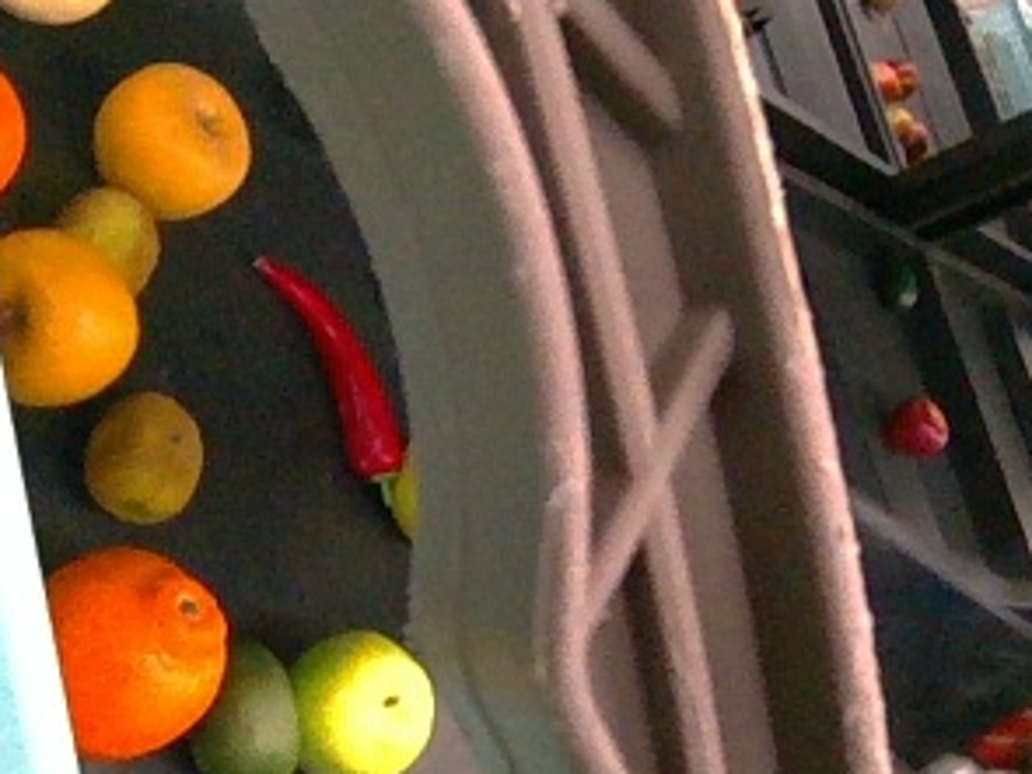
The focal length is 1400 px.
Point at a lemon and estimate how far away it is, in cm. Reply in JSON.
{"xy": [141, 457], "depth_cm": 64.0}
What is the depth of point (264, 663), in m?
0.65
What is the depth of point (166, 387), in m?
0.70
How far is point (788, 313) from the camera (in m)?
0.07
